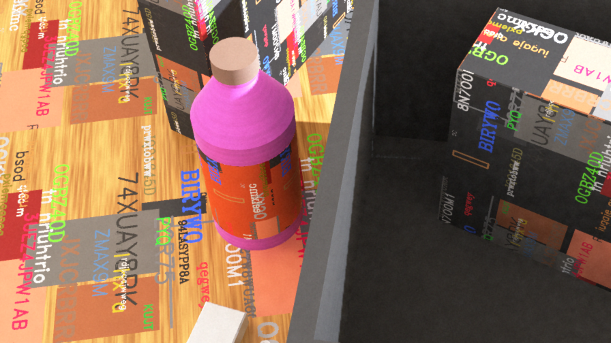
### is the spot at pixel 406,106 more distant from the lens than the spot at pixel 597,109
yep

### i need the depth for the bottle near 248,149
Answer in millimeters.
533 mm

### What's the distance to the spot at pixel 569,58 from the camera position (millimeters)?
507 mm

